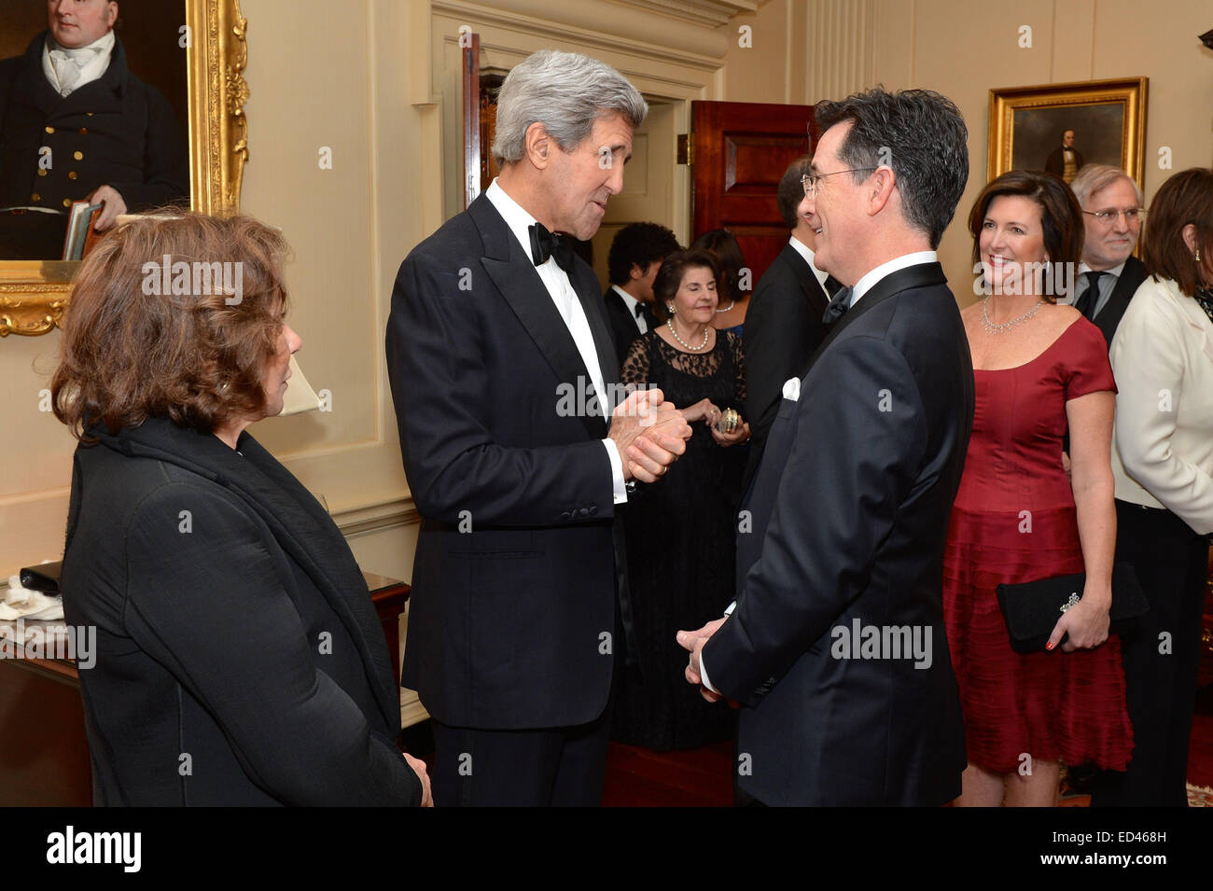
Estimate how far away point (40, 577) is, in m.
2.525
